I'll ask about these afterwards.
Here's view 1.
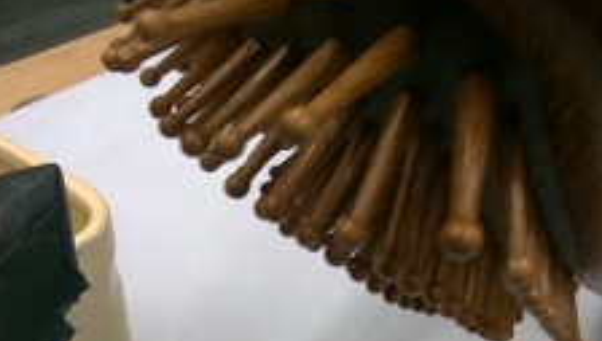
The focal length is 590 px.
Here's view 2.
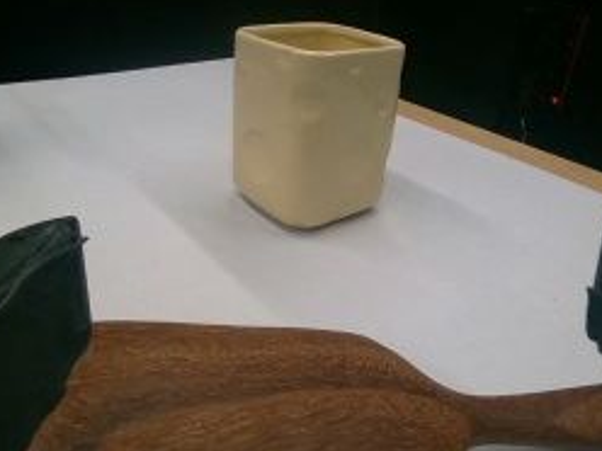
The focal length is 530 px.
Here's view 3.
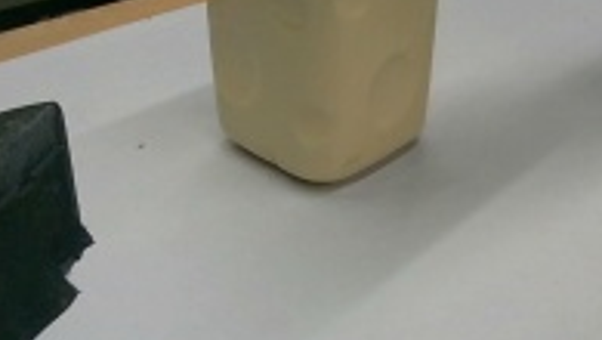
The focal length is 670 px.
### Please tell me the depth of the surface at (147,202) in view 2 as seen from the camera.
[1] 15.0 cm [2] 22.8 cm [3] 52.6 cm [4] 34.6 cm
4

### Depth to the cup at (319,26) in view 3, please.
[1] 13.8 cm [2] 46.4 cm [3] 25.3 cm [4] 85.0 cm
3

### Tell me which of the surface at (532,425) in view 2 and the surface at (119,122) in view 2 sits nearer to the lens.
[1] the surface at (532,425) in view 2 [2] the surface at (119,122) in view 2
1

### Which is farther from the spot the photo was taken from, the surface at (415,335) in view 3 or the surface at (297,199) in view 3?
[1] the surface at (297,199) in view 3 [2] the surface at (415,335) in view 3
1

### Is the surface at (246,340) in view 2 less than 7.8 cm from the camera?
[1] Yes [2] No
2

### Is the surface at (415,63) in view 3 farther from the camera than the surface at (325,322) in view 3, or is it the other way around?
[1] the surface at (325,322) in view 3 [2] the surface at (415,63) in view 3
2

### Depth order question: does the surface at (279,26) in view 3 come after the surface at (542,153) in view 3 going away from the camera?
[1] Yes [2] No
2

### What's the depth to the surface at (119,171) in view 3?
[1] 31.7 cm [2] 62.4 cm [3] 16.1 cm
1

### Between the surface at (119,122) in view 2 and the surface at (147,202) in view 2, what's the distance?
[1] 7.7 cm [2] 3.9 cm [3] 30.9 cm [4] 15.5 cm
4

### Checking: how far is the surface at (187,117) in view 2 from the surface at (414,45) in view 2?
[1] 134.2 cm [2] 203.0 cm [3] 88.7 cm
1

